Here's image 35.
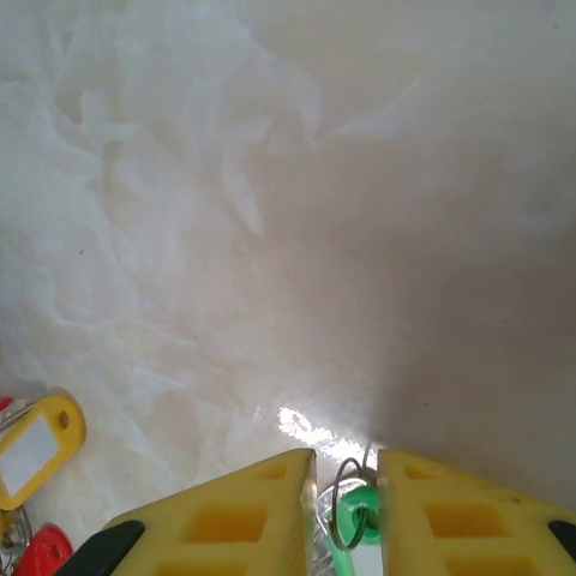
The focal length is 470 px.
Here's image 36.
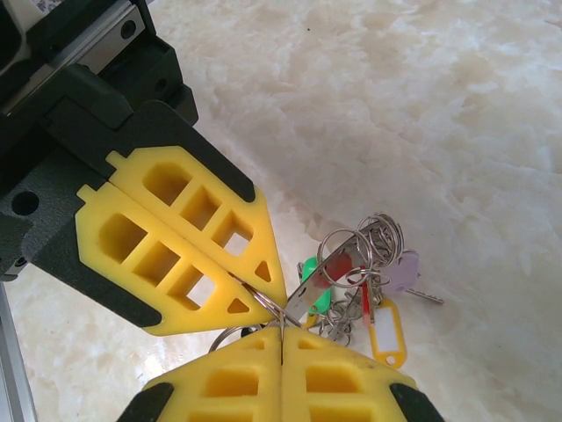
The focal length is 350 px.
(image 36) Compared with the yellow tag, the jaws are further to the left in the image.
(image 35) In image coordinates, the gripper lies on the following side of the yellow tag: right.
